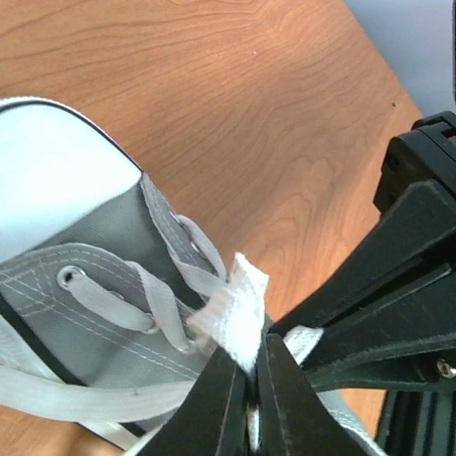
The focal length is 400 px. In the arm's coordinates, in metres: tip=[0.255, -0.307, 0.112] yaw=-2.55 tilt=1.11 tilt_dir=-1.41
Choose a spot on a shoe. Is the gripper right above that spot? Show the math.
Shoe: at (76, 275)
Going straight down, the gripper lands at: (127, 385)
Offset right in the image ≈ -0.029 m
Offset up in the image ≈ 0.032 m
Image right, in the arm's axes = (cos(yaw), sin(yaw)) = (cos(-2.55), sin(-2.55)) = (-0.830, -0.558)
Image up, in the arm's axes = (-sin(yaw), cos(yaw)) = (0.558, -0.830)
Move = offset right · image right + offset up · image up = -0.029 · (-0.830, -0.558) + 0.032 · (0.558, -0.830) = (0.042, -0.010) m
New position = tip + move = (0.255, -0.307) + (0.042, -0.010) = (0.297, -0.317) m
Length of the move = √(0.042² + (-0.010)²) = 0.043 m
Lined up (within 0.02 m)? 0.043 ≥ 0.02, so no
